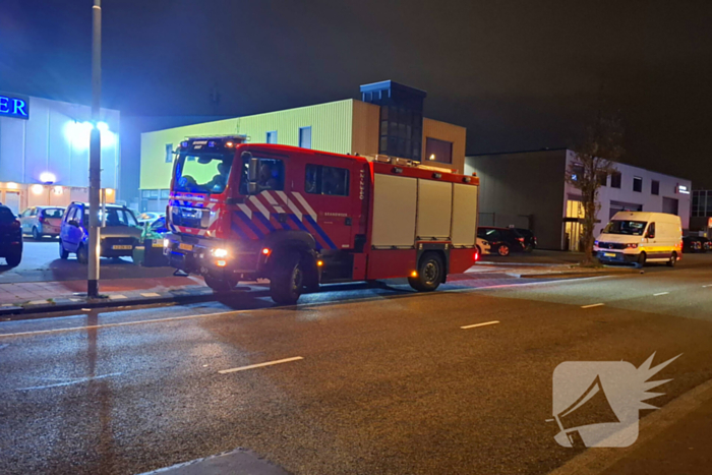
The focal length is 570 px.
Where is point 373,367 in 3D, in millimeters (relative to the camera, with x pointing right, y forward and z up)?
(227, 7289, -1663)

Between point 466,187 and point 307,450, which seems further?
point 466,187

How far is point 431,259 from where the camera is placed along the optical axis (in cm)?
1570

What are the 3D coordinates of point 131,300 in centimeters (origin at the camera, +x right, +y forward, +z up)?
(-464, 1180, -130)

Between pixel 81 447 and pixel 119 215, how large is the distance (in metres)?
16.7

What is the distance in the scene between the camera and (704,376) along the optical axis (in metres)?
7.36

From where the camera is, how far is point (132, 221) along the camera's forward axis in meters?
21.0

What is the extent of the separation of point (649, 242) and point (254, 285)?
855 inches

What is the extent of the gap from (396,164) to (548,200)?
3411 cm

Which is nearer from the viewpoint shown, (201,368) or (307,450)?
(307,450)

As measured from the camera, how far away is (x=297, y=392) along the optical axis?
20.1 ft

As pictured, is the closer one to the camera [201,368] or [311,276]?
[201,368]

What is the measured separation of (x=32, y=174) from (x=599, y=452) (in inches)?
1577

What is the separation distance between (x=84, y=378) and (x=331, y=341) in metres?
3.56

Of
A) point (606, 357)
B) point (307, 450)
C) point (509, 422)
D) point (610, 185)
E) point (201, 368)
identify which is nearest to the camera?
point (307, 450)

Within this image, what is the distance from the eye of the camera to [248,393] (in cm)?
603

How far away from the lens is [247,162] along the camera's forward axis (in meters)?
11.4

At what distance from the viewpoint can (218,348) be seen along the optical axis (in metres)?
8.06

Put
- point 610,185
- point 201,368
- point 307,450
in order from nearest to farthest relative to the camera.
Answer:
1. point 307,450
2. point 201,368
3. point 610,185

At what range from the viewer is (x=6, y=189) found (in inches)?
1425

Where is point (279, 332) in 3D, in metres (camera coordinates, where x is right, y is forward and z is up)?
(-1.26, 9.34, -1.55)

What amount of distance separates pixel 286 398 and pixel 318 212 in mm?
7123

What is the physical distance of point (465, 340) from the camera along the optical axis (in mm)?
9203
